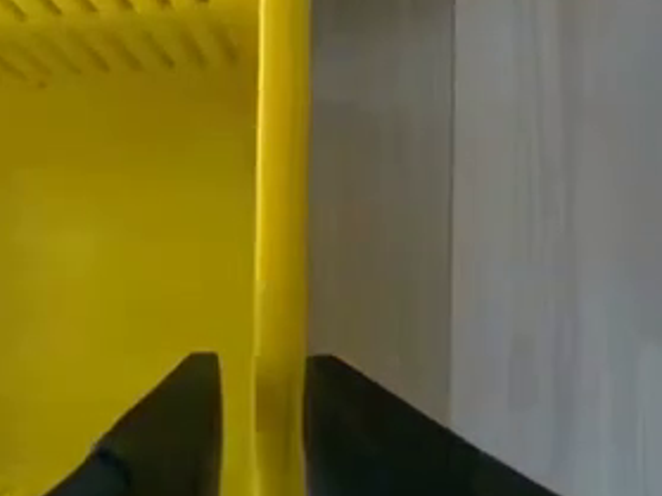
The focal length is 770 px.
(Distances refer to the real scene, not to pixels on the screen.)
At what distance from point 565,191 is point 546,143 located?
0.021 metres

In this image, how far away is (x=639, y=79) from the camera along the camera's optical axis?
323mm

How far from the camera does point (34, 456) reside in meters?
0.181

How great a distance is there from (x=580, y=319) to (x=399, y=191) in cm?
8.6

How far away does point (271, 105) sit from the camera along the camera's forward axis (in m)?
0.118

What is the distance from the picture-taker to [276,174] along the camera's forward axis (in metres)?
0.117

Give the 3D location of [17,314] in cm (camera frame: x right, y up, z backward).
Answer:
(-8.1, -1.7, -18.8)

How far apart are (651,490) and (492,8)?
19.9 cm

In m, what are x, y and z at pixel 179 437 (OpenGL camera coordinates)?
(-0.015, -0.019, -0.076)

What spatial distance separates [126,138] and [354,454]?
129 millimetres

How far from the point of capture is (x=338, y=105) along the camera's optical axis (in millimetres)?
339

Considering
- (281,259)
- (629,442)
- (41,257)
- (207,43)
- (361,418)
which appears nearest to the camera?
(361,418)

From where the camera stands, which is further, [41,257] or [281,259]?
[41,257]

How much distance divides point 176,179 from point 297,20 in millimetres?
73

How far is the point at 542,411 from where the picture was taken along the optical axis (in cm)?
31.6

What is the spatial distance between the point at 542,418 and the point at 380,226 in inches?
3.89

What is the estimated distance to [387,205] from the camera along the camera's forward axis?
332mm

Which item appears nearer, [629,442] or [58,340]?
[58,340]

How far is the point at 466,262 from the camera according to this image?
0.326m

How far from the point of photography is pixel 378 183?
0.334m

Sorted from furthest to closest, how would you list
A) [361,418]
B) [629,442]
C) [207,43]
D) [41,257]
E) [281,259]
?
1. [629,442]
2. [41,257]
3. [207,43]
4. [281,259]
5. [361,418]

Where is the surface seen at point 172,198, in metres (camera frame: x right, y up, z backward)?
(-0.039, 0.012, -0.185)

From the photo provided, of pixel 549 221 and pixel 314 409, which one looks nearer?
pixel 314 409
